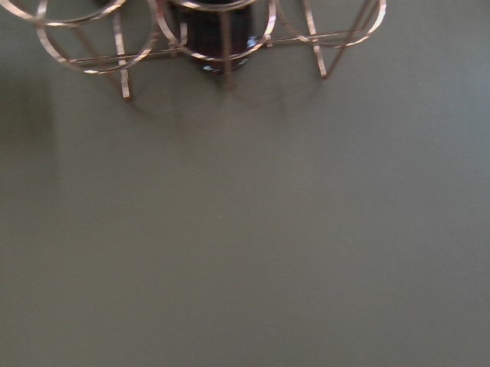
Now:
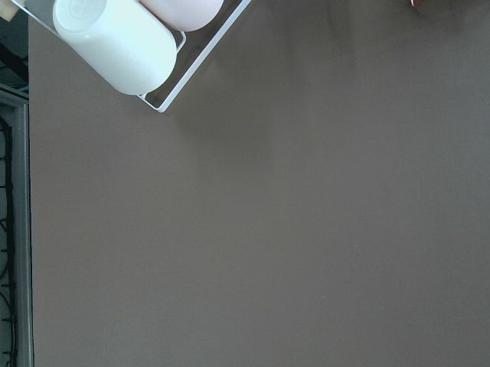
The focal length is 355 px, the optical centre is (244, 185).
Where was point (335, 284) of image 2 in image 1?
out of view
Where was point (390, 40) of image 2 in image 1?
[187, 111]
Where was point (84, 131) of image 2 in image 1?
out of view
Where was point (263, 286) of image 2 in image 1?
out of view
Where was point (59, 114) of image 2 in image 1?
out of view
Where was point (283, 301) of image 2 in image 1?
out of view
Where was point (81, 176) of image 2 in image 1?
out of view
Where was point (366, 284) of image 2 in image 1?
out of view
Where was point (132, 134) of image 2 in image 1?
out of view
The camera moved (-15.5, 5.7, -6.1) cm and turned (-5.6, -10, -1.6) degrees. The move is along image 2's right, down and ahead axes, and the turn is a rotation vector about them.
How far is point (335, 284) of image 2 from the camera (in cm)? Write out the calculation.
Match in image 1: out of view, so can't triangulate
Depth by eye ≈ 38.7 cm
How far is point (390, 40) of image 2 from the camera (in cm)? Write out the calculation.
Match in image 1: (187, 111)
Lens distortion: small
Corrected for the turn = (187, 111) rotated by (5.6, 10, 1.6) degrees = (251, 74)
Disparity in x = 251 - 390 = -139 px
Pixels from centre = 251 - 244 = 7 px
Depth = (focal length · move right - pixels from centre · move ahead) / disparity = (355 · (-15.5) - 7 · (-6.1)) / (-139) = (-5502.5 - (-42.7)) / (-139) = -5459.8 / (-139) = 39.3 cm
